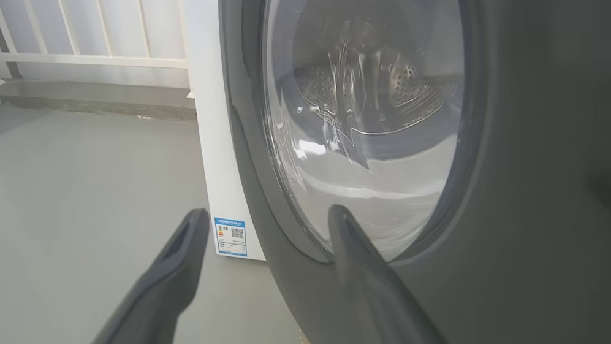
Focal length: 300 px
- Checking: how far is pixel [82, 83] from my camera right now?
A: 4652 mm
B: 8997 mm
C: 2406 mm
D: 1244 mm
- D: 1244 mm
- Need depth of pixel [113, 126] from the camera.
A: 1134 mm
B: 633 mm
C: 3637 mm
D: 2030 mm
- A: 1134 mm
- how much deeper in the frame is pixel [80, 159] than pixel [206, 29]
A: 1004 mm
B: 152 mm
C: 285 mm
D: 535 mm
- D: 535 mm
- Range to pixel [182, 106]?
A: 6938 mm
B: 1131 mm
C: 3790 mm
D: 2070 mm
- B: 1131 mm
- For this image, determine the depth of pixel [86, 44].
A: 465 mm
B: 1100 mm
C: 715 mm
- B: 1100 mm
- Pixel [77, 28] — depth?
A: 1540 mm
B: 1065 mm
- B: 1065 mm
